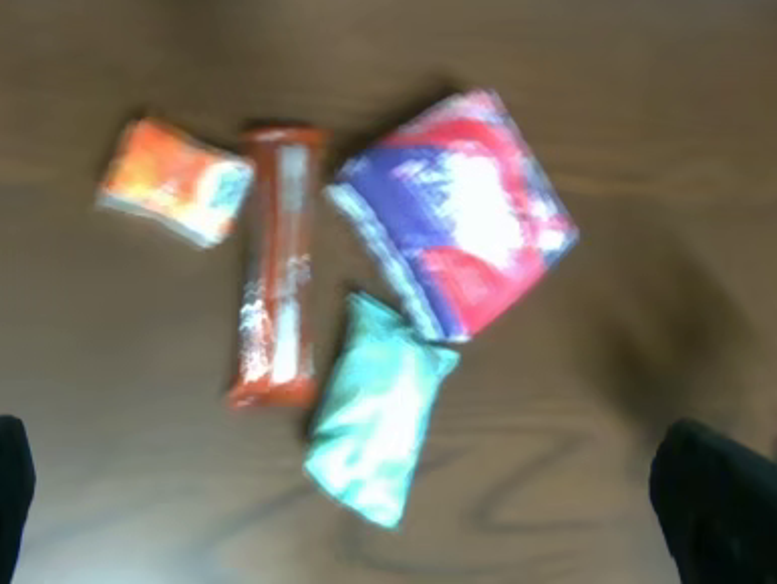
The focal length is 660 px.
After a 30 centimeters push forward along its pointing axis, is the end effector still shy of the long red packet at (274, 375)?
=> no
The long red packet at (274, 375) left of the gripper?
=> yes
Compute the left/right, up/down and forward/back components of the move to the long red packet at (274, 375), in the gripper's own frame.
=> left by 3.8 centimeters, down by 18.3 centimeters, forward by 24.1 centimeters
